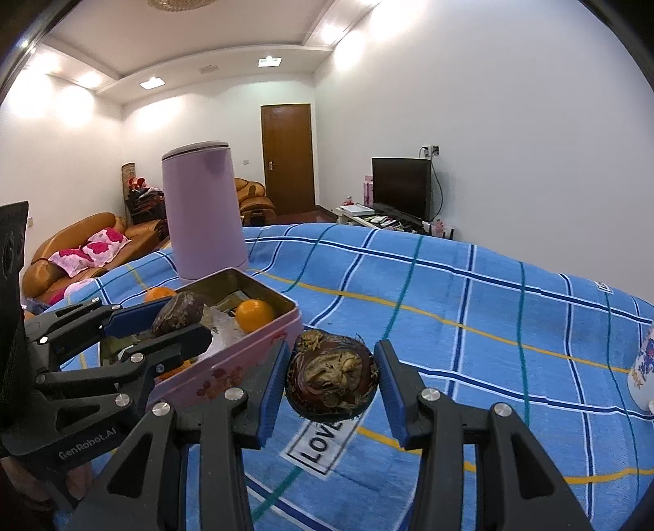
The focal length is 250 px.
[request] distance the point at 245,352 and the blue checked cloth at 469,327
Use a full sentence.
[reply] Going straight from the point at 245,352 to the blue checked cloth at 469,327 covers 232 millimeters.
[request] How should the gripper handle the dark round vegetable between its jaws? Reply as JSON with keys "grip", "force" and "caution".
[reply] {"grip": "close both jaws evenly around its widest part", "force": "light to moderate", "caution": "it is round and may roll or slip, so check the hold before lifting"}
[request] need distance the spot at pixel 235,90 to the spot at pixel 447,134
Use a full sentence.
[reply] Measured in 3D, the distance from the spot at pixel 235,90 to the spot at pixel 447,134 is 3750 millimeters.
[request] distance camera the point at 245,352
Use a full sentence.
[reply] Judging by eye, the point at 245,352 is 185 millimeters from the camera.
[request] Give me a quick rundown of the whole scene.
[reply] A gripper is reaching over a table or bed-like surface covered in blue checked cloth, with a dark round vegetable at its jaws. Behind it are a pink container holding orange fruit and another dark item, plus a tall lilac cylinder. The room beyond has brown leather seating, a wooden door and a dark TV against a white wall.
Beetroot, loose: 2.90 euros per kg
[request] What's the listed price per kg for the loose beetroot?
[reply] The loose beetroot is listed at 2.90 euros per kg.
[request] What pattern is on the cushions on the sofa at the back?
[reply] Pink and white floral-like print
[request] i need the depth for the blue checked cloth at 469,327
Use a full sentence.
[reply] From the viewpoint of this photo, the blue checked cloth at 469,327 is 248 millimeters away.
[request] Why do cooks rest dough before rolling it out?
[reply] Resting lets the gluten relax, so the dough rolls out without springing back.
